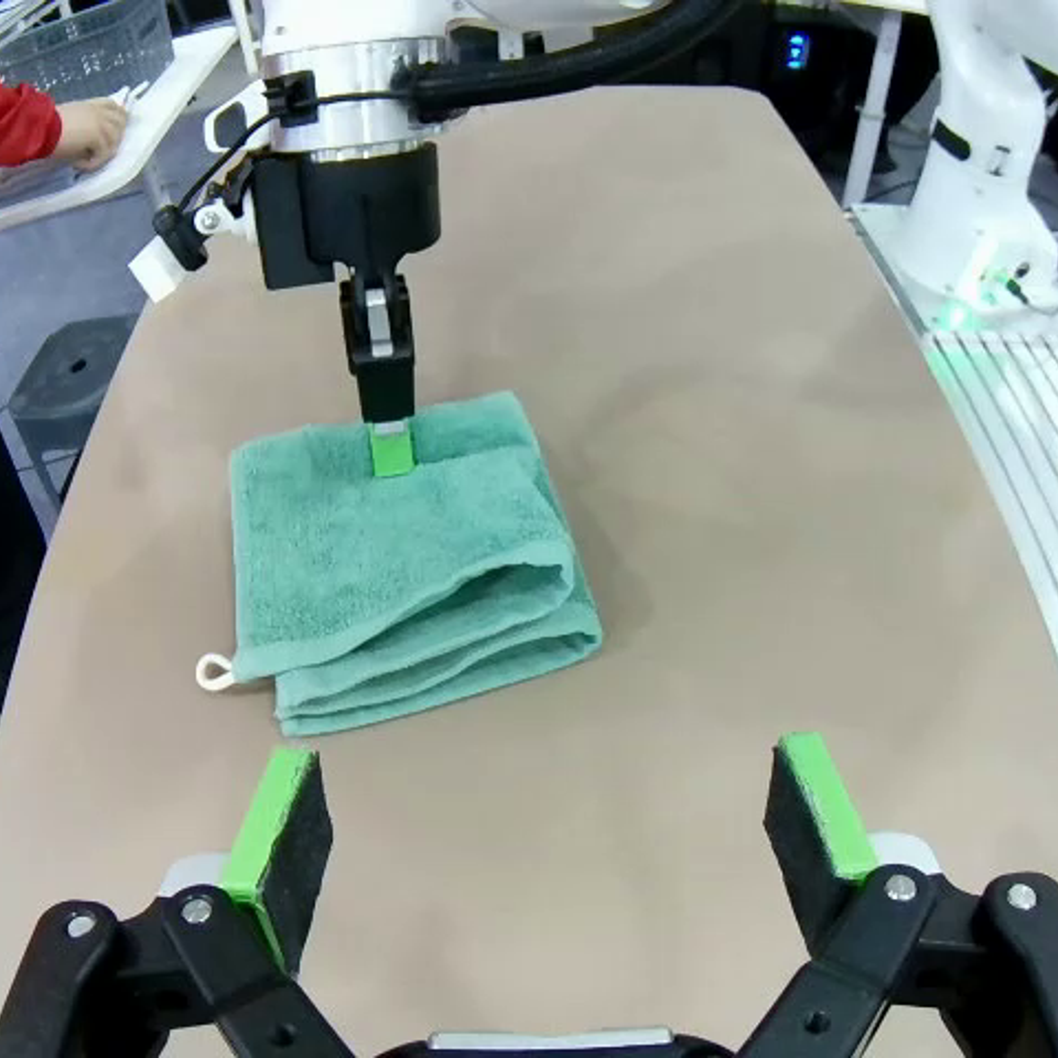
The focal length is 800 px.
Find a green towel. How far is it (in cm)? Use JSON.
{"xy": [395, 596], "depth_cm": 38.1}
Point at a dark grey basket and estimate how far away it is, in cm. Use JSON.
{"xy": [104, 49], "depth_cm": 82.7}
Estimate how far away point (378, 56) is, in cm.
29.1
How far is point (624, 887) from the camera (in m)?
0.329
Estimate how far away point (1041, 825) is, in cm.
32.7
